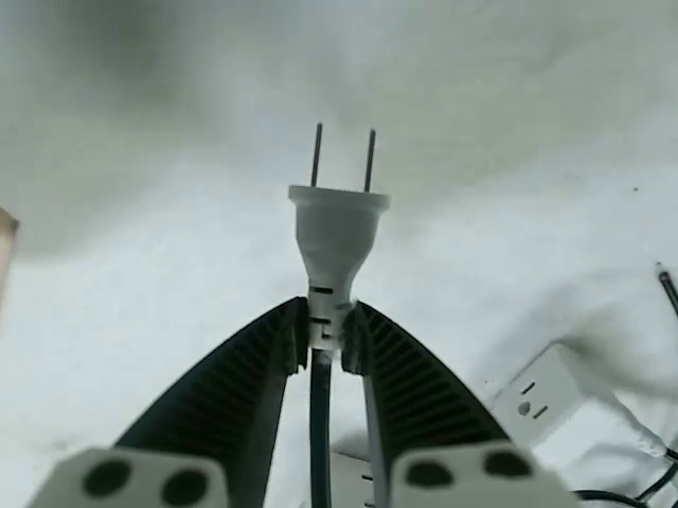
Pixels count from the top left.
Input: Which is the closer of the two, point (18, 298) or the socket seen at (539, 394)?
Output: The nearer one is point (18, 298).
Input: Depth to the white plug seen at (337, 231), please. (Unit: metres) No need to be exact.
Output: I'd estimate 0.12 metres.
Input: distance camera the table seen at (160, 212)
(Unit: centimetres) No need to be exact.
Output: Depth: 14 centimetres.
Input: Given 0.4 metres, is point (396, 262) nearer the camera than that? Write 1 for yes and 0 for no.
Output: 1
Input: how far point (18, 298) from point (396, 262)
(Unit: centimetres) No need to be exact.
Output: Roughly 12 centimetres.
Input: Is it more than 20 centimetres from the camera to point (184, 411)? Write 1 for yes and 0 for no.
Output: 0
